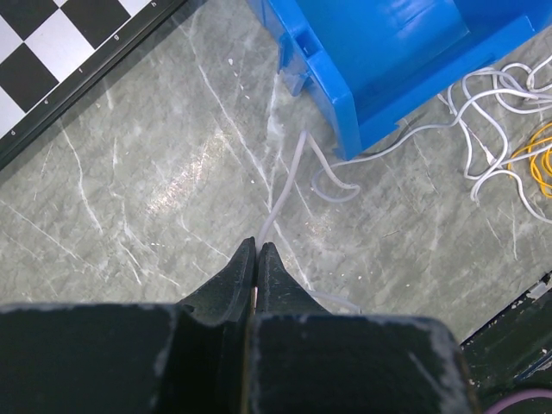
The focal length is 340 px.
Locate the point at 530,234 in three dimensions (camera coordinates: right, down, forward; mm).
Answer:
(224, 22, 292)

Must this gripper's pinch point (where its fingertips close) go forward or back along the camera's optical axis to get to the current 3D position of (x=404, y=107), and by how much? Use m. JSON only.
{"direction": "forward", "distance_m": 0.068}

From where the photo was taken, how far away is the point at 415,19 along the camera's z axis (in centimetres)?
25.4

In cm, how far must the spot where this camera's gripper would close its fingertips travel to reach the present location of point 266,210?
13.7

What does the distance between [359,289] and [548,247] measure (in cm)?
17.1

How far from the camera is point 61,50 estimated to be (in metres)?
0.240

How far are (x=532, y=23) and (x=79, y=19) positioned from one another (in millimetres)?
299

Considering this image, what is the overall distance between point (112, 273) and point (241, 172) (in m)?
0.146

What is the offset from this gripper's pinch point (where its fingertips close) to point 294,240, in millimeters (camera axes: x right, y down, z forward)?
(23, 9, 142)

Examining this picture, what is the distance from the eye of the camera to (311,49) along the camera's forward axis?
159 mm

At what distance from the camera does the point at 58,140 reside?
0.273 meters

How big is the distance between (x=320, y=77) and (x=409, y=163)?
0.152 metres

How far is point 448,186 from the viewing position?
283 millimetres

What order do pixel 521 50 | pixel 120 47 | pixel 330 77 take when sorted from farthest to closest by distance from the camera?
pixel 521 50, pixel 120 47, pixel 330 77

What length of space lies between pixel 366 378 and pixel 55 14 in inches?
11.93

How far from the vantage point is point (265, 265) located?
0.113 m

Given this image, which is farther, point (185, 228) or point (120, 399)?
point (185, 228)

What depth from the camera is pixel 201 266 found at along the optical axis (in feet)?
0.968

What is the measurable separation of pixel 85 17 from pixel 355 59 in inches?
7.83

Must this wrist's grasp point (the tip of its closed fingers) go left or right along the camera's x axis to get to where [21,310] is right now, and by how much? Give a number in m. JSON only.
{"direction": "left", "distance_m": 0.020}

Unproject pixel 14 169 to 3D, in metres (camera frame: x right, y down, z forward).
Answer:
(-0.216, -0.033, 0.277)

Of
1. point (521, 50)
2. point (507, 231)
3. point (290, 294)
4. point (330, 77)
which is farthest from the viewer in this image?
point (507, 231)

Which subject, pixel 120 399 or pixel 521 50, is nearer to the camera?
pixel 120 399

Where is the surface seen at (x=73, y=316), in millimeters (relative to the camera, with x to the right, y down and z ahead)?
(-20, 11, 33)

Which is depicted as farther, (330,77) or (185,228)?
(185,228)

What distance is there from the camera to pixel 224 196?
0.929ft

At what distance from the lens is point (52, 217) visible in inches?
11.22
